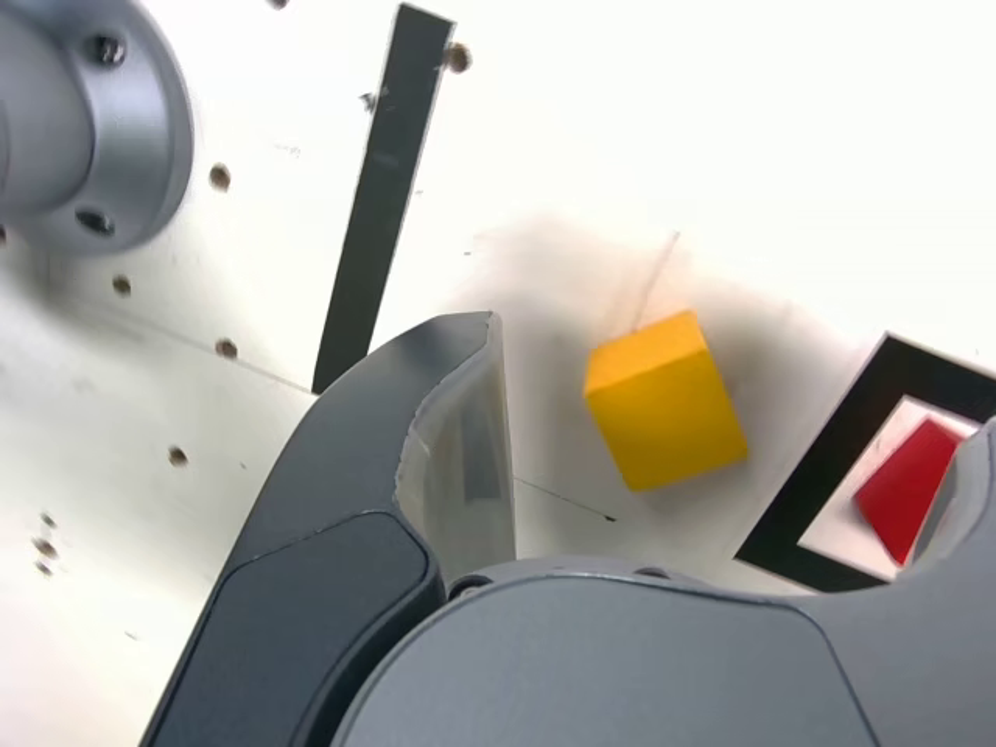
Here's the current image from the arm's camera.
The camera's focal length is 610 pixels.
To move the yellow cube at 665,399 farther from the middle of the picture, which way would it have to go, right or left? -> right
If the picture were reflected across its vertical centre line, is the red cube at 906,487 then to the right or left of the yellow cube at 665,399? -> left
